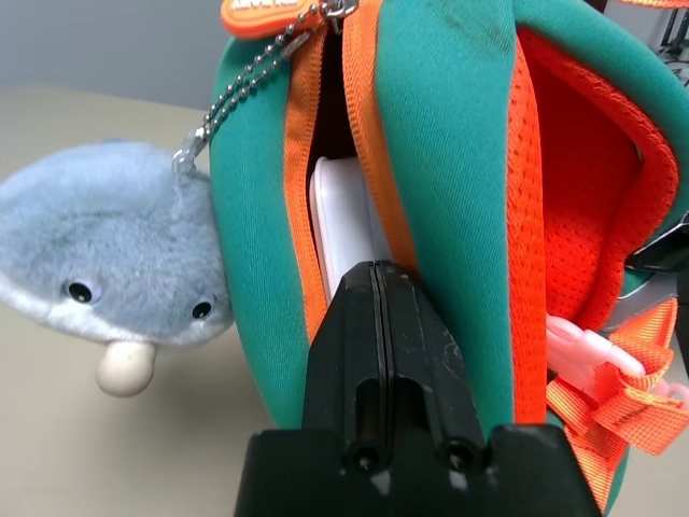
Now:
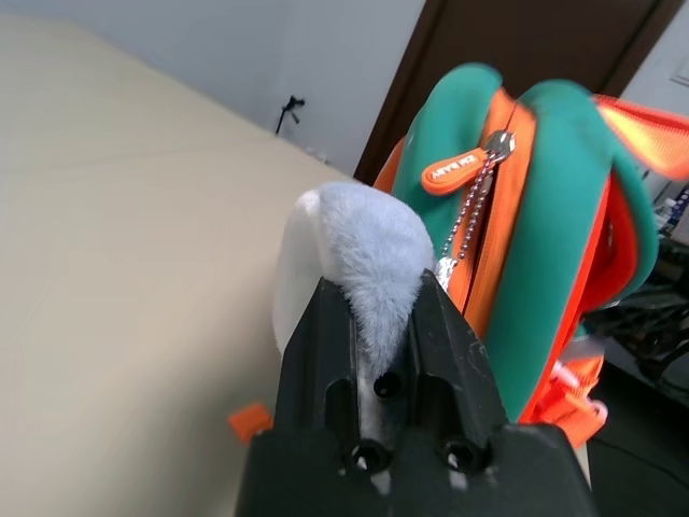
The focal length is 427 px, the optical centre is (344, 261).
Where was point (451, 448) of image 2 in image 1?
on the gripper
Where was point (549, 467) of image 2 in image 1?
on the gripper
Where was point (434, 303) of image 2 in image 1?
on the gripper
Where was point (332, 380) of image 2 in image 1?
on the gripper
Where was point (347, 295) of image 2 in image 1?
moved
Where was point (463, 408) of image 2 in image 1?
on the gripper
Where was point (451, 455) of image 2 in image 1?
on the gripper
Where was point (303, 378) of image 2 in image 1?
on the gripper
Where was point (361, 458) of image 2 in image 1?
on the gripper
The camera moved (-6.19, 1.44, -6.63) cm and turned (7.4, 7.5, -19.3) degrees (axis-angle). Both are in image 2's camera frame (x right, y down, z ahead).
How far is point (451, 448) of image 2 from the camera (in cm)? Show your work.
Same point in image 1: it moves with the camera, so can't triangulate
Depth by eye ≈ 6.2 cm
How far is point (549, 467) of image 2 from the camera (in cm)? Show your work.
Same point in image 1: it moves with the camera, so can't triangulate
Depth by eye ≈ 5.8 cm
